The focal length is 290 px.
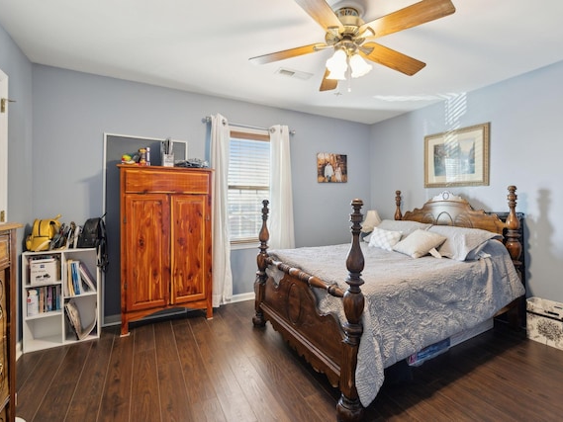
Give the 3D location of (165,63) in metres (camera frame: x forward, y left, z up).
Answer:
(2.84, 1.10, 1.42)

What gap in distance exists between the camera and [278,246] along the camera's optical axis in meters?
3.94

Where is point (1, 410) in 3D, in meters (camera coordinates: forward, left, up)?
(1.26, 1.15, -0.83)

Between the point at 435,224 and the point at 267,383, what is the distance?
9.03ft

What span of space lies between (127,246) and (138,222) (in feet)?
0.80

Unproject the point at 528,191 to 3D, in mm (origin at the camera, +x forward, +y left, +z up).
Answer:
(2832, -2539, 203)

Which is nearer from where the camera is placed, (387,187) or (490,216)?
(490,216)

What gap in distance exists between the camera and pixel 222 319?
3240mm

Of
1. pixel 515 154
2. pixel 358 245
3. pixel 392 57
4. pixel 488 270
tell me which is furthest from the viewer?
pixel 515 154

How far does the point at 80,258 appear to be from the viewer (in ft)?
9.75

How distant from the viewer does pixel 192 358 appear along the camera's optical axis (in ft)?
8.01

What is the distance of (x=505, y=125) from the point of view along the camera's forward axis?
9.89 ft

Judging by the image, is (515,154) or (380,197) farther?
(380,197)

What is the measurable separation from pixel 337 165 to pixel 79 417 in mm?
3953

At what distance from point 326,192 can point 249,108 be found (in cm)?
165

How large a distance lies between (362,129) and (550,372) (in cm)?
376

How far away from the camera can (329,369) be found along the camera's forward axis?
1.86 metres

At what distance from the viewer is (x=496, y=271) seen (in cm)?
257

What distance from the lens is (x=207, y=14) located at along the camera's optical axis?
2.09 meters

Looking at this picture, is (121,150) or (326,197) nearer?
(121,150)

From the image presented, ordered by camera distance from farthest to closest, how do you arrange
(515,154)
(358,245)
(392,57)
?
(515,154) → (392,57) → (358,245)

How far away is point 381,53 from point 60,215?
126 inches

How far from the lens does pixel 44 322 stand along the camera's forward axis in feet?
9.24
